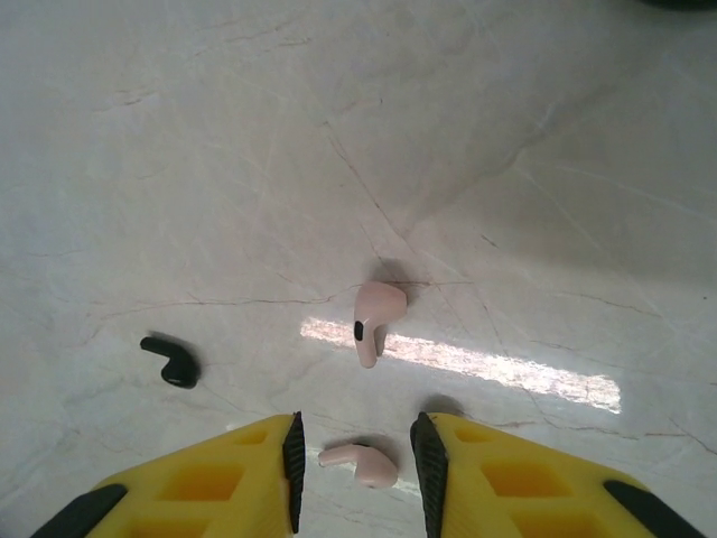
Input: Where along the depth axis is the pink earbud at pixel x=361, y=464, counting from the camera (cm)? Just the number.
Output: 16.5
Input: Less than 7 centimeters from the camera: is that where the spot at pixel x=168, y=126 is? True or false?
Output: False.
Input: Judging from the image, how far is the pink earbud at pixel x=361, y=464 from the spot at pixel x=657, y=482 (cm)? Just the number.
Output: 9.4
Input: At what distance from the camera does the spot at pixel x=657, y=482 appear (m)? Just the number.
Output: 0.128
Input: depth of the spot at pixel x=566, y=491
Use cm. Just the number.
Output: 5.9
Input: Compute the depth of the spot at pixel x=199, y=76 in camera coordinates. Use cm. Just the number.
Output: 14.7
